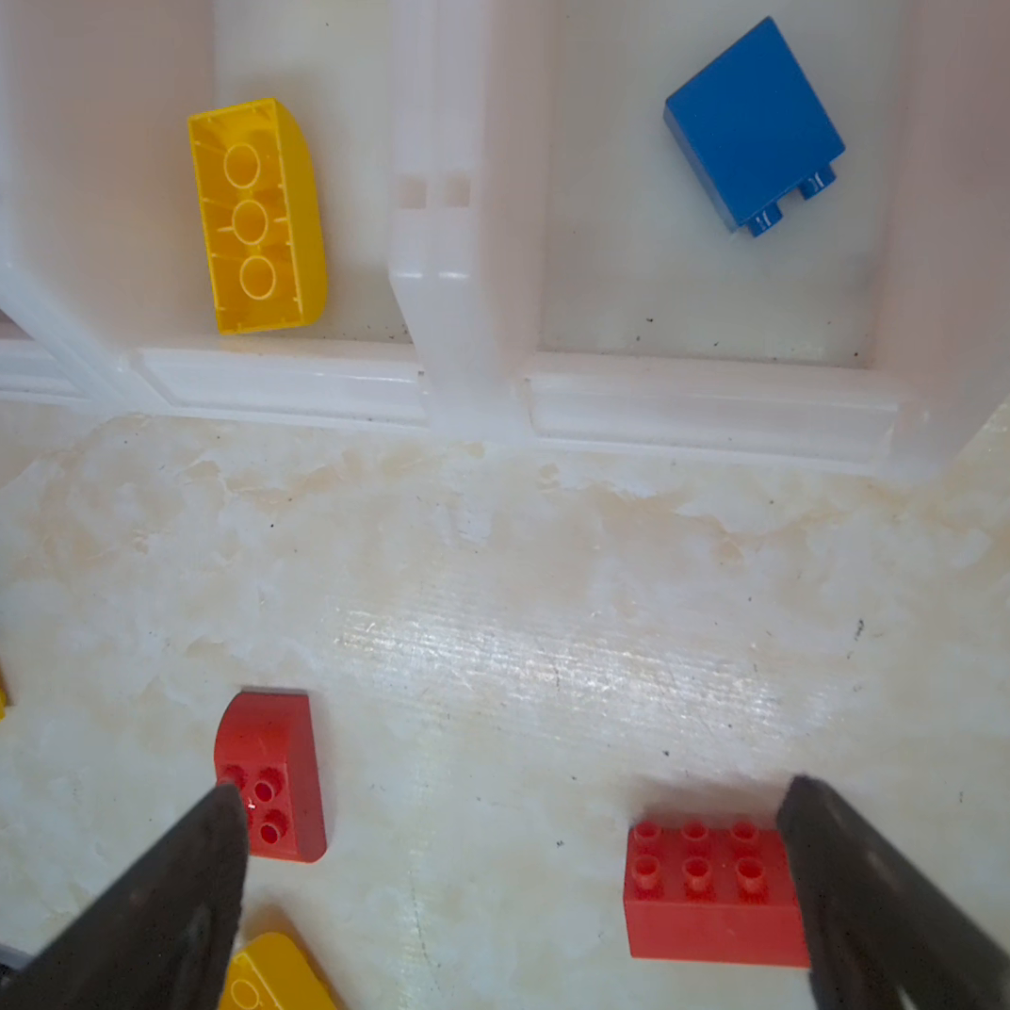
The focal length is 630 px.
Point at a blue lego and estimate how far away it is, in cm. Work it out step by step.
Position in the image: (752, 127)
Edge pixels: (713, 60), (790, 192)
Apparent size = sqrt((790 - 713)^2 + (192 - 60)^2) = 153 px
Physical size ≈ 3.9 cm
Distance from the camera = focal length * physical size / apparent size = 630 * 3.9 / 153 = 16.1 cm
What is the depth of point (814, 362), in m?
0.189
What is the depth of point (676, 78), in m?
0.188
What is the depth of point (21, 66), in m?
0.154
